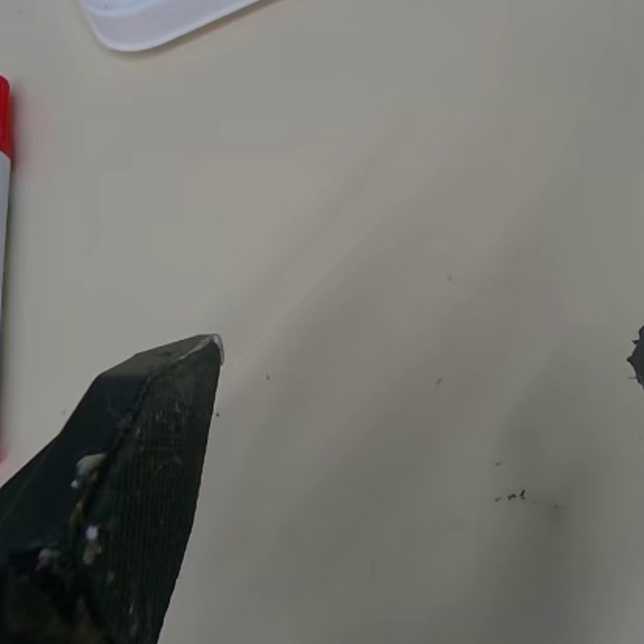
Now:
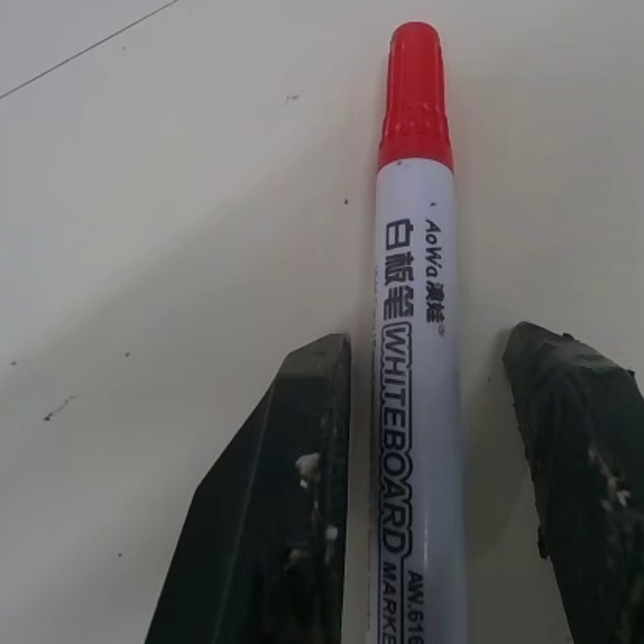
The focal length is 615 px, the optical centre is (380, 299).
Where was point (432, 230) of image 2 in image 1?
out of view
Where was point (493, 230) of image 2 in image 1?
[44, 180]
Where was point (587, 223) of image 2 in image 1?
[95, 165]
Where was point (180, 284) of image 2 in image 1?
out of view
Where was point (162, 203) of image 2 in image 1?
out of view
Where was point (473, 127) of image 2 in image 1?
[40, 126]
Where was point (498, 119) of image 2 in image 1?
[54, 118]
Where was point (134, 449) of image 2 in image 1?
out of view
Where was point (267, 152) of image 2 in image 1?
out of view
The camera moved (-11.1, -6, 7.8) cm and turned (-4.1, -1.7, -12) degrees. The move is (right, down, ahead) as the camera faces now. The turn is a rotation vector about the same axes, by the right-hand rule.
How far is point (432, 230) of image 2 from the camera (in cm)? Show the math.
In image 1: out of view, so can't triangulate
Depth by eye ≈ 10.1 cm
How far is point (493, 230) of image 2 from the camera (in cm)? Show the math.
In image 1: (44, 180)
Lens distortion: small
Corrected for the turn = (44, 180) rotated by (4.1, 1.7, 12) degrees = (97, 70)
Disparity in x = 97 - 493 = -396 px
Pixels from centre = 97 - 380 = -283 px
Depth = (focal length * move right - pixels from centre * move ahead) / disparity = (615 * (-11.1) - (-283) * 7.8) / (-396) = (-6826.5 - (-2207.4)) / (-396) = -4619.1 / (-396) = 11.7 cm
